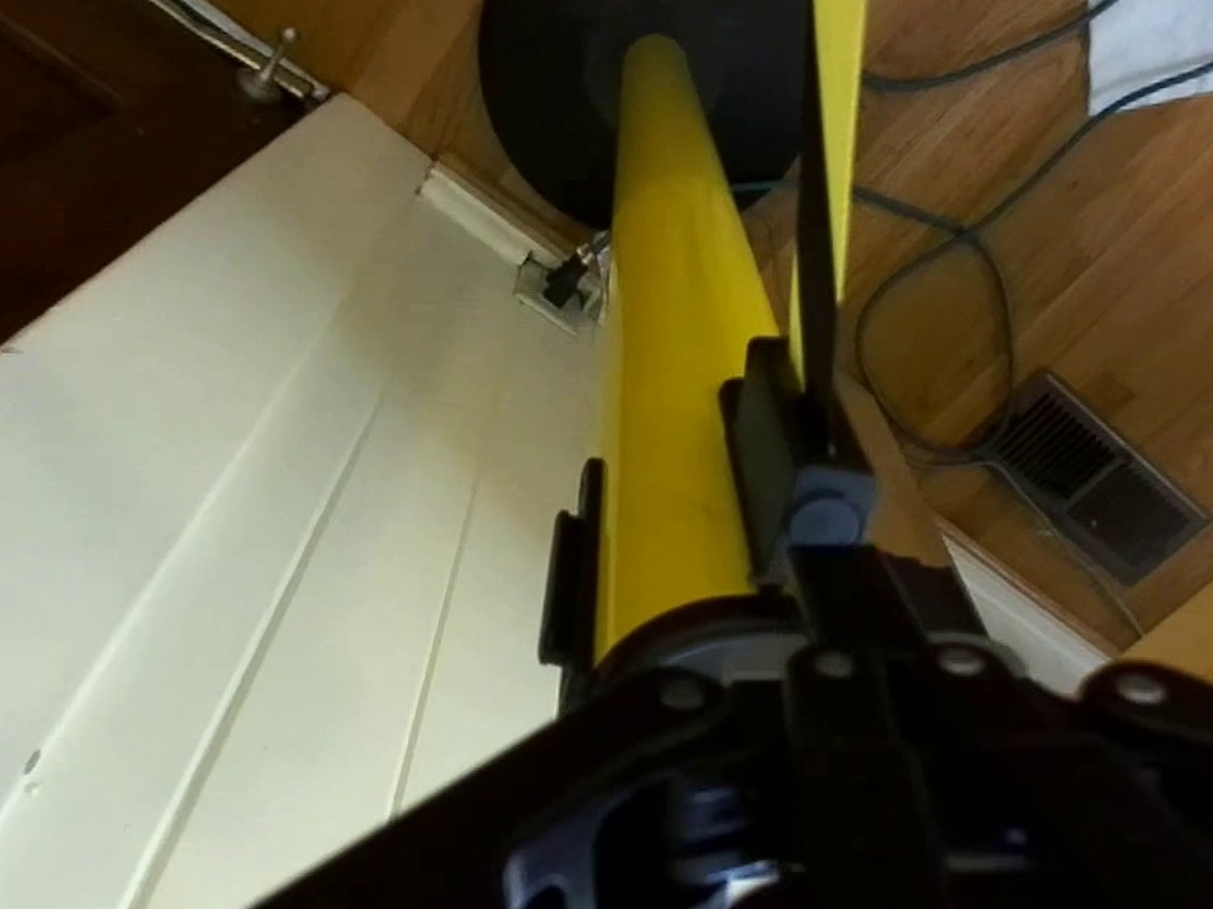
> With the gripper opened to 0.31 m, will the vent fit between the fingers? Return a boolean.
true
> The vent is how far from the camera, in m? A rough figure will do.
1.4
